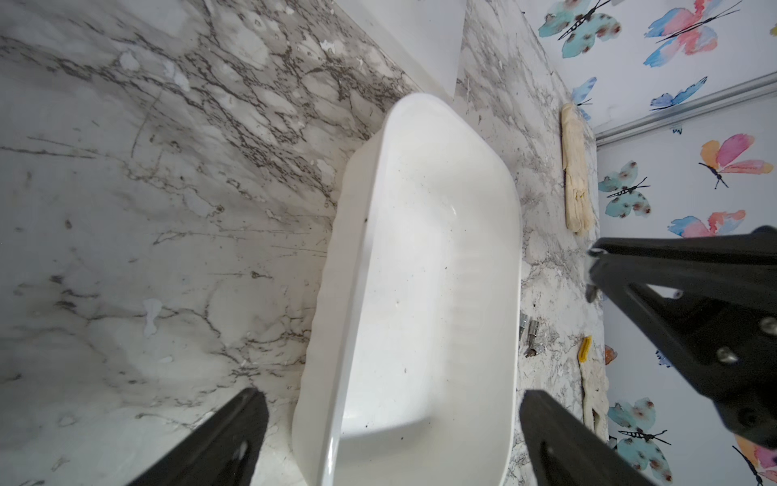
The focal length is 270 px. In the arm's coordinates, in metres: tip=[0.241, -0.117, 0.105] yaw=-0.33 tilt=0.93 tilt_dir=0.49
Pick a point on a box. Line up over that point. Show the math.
Box: pixel (419, 274)
Spot straight below the gripper: (287, 356)
Offset right in the image ≈ 0.116 m
Offset up in the image ≈ 0.051 m
Image right, in the arm's axes = (cos(yaw), sin(yaw)) = (cos(-0.33), sin(-0.33)) = (0.946, -0.324)
Image up, in the arm's axes = (-sin(yaw), cos(yaw)) = (0.324, 0.946)
Move = offset right * image right + offset up * image up = 0.116 * (0.946, -0.324) + 0.051 * (0.324, 0.946) = (0.126, 0.011) m
Target = tip + move = (0.241, -0.117) + (0.126, 0.011) = (0.367, -0.106) m
Distance to move = sqrt(0.126^2 + 0.011^2) = 0.126 m
Lined up already (within 0.02 m)? 0.126 >= 0.02, so no
